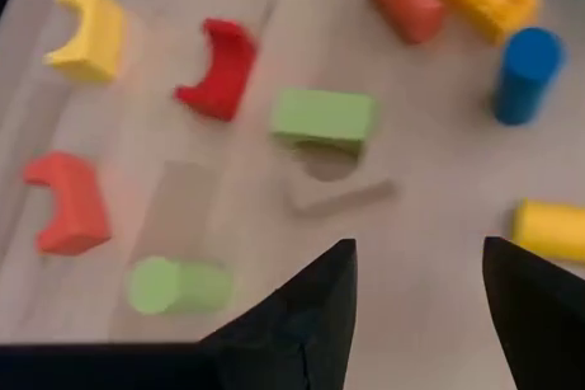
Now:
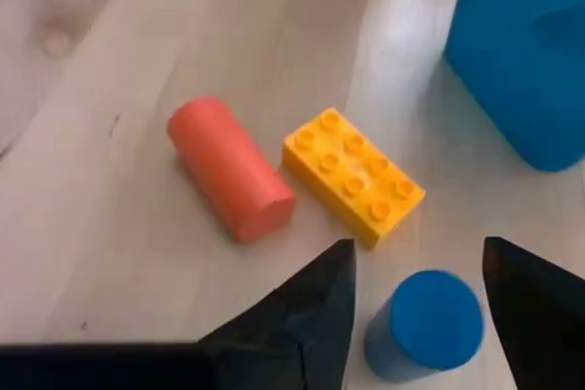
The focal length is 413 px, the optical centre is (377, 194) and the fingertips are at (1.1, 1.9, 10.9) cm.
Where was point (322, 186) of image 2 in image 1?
[463, 0]
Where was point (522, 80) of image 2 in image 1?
out of view
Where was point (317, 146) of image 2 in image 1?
out of view
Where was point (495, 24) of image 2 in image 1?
out of view
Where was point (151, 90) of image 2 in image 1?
out of view
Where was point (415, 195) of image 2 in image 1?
out of view
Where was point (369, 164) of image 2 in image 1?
out of view
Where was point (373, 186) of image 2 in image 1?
out of view
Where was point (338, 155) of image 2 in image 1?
out of view
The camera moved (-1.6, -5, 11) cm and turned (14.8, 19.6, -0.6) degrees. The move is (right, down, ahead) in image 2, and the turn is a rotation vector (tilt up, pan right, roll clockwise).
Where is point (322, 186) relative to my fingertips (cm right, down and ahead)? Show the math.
Match in image 1: (463, 0)
Lens distortion: small
Corrected for the turn = (463, 0) rotated by (-14.8, -19.6, 0.6) degrees = (320, 121)
Shift in y = 121 - 186 = -65 px
Pixels from centre = 121 - 194 = -73 px
Depth = (focal length * move down - pixels from centre * move ahead) / shift = (413 * (-5) - (-73) * 11) / (-65) = (-2065 - (-803)) / (-65) = -1262 / (-65) = 19.4 cm
Right of the camera = (x - centre x) * depth / focal length = (322 - 377) * 19.4 / 413 = -2.6 cm
Down from the camera = (y - centre y) * depth / focal length = (186 - 194) * 19.4 / 413 = -0.4 cm
From the fingertips = (right, down, depth) - fingertips = (-2.6, -0.4, 19.4) - (1.1, 1.9, 10.9) = (-3.7, -2.3, 8.5) cm
Between the fingers? no
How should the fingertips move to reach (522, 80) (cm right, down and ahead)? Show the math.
Match in image 1: out of view, so can't triangulate
Depth by eye: about 21.4 cm
Right of the camera = (x - centre x) * depth / focal length = (522 - 377) * 21.4 / 413 = 7.5 cm
Down from the camera = (y - centre y) * depth / focal length = (80 - 194) * 21.4 / 413 = -5.9 cm
From the fingertips = (right, down, depth) - fingertips = (7.5, -5.9, 21.4) - (1.1, 1.9, 10.9) = (6.4, -7.8, 10.5) cm
Between the fingers? no
